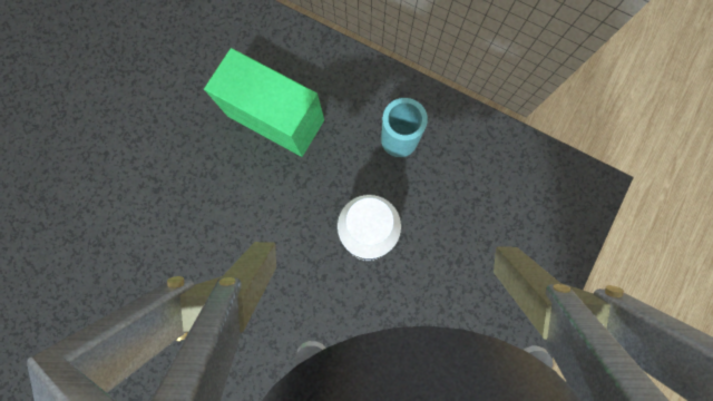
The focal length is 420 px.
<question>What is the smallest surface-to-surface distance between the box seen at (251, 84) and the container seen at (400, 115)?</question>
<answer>53 mm</answer>
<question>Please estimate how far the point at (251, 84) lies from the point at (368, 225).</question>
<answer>149 mm</answer>
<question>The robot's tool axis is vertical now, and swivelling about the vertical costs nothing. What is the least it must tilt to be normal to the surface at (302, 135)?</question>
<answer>90 degrees</answer>
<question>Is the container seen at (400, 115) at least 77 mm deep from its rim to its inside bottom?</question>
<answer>No</answer>
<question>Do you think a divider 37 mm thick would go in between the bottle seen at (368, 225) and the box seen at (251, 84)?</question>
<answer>Yes</answer>
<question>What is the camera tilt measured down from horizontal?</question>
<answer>80 degrees</answer>
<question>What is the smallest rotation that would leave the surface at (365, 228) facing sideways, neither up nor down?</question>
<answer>90 degrees</answer>
